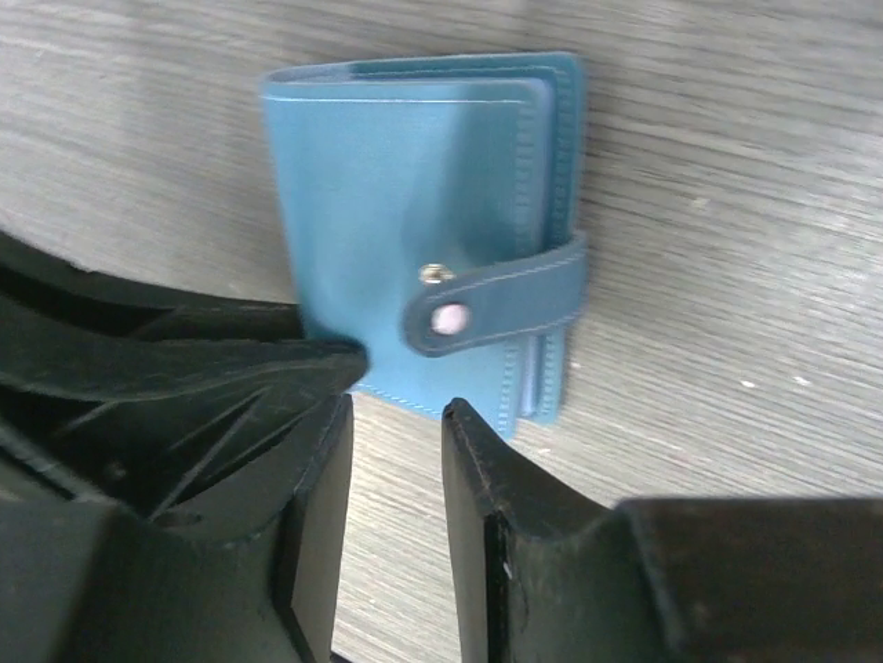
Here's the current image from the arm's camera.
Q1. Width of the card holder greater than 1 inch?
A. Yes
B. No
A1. A

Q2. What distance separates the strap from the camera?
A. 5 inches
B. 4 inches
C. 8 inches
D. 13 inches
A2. A

